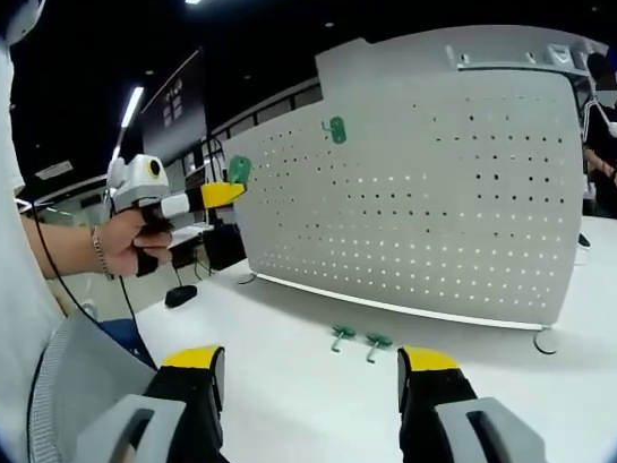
Q1. Estimate depth: the surface at (326, 365). (in cm)
A1. About 30.4 cm.

Q2. What depth would a depth sensor at the camera report for the surface at (185, 307) (cm)?
A2. About 52.5 cm.

Q3. Compare the surface at (260, 281) with the surface at (343, 426): which one is closer to the camera?
A3. The surface at (343, 426).

